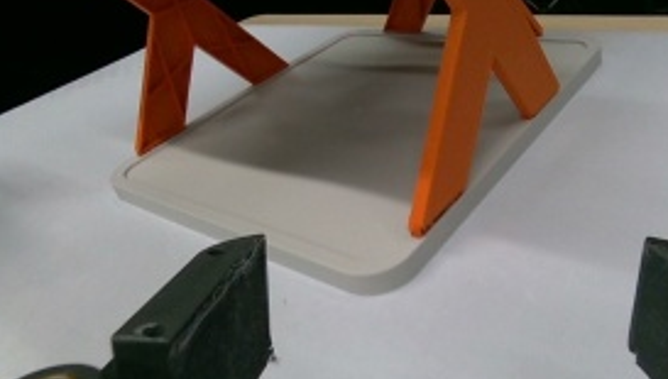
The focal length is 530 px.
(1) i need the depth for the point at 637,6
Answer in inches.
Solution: 58.0
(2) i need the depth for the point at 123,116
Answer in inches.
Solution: 19.7
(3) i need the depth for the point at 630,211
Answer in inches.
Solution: 8.6
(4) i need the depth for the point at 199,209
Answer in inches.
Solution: 11.8
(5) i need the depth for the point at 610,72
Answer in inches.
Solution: 13.0
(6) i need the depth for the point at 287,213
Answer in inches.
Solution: 10.8
